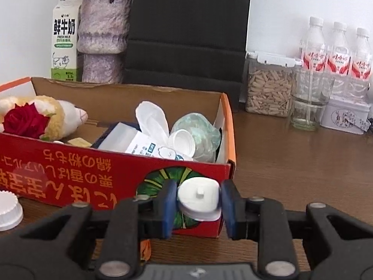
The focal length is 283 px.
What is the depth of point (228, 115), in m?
0.302
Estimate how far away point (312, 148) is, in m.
0.428
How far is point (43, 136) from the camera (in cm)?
28.8
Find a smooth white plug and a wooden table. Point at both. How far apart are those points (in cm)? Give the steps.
Smooth white plug: at (198, 198), depth ≈ 12.4 cm
Wooden table: at (350, 187), depth ≈ 31.2 cm
Gap across the image ≈ 19.6 cm
Depth gap = 31.2 - 12.4 = 18.8 cm
Total distance = √(gap across the image² + depth gap²) = √(19.6² + 18.8²) = 27.2 cm
